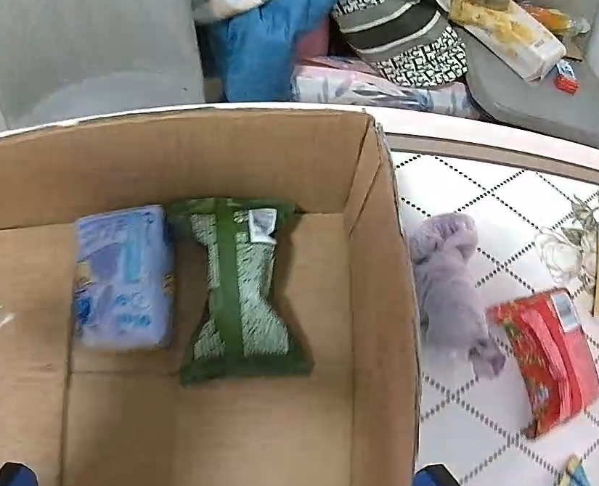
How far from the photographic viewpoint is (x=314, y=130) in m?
0.244

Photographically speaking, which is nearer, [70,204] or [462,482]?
[462,482]

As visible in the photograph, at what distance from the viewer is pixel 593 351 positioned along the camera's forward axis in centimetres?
30.9

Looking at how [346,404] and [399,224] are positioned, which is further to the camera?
[346,404]

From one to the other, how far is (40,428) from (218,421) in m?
0.129

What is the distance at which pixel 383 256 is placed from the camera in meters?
0.231

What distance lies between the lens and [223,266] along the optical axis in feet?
0.830

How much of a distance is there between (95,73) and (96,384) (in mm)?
638

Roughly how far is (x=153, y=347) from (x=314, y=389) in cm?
11.0

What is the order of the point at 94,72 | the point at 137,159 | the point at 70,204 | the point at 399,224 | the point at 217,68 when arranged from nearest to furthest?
the point at 399,224, the point at 137,159, the point at 70,204, the point at 94,72, the point at 217,68

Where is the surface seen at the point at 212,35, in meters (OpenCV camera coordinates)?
(-0.147, -0.408, 0.788)

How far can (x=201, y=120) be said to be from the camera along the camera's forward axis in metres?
0.232

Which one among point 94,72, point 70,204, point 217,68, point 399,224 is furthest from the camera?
point 217,68

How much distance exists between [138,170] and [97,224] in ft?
0.153

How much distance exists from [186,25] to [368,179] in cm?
55.2

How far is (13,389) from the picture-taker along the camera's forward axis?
0.260 meters

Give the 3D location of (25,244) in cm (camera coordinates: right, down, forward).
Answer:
(-21.1, -0.7, 30.4)

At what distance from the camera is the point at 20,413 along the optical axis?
25.4 cm

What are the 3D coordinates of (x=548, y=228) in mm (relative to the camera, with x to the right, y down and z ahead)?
(217, -24, 348)

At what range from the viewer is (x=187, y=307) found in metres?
0.292

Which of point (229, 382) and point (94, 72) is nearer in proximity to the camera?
point (229, 382)

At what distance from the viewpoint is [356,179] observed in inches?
11.12

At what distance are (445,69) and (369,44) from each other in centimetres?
16.1
